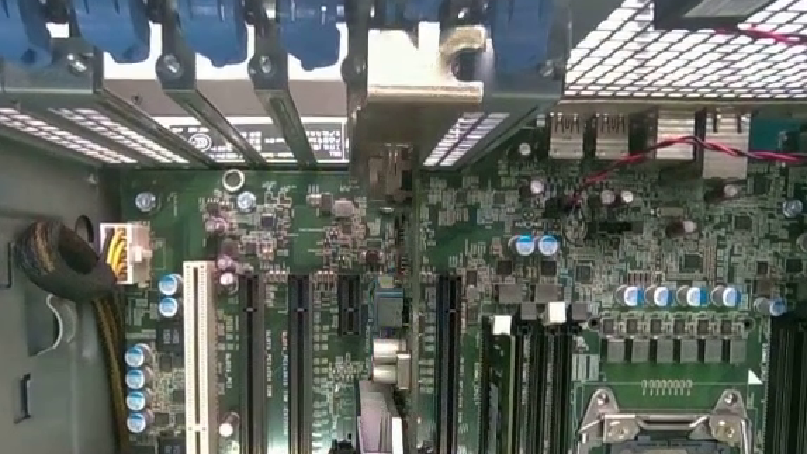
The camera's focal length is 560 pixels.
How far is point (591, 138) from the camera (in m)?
0.22
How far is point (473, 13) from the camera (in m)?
0.11
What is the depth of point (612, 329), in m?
0.23
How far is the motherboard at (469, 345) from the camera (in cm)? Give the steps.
Real span ≈ 27.4 cm
Opposite edges: (127, 312), (766, 375)
Apparent span = √((766 - 127)² + (375 - 312)²) = 642 px
Depth = focal length × real span / apparent span = 560 × 27.4 / 642 = 23.9 cm
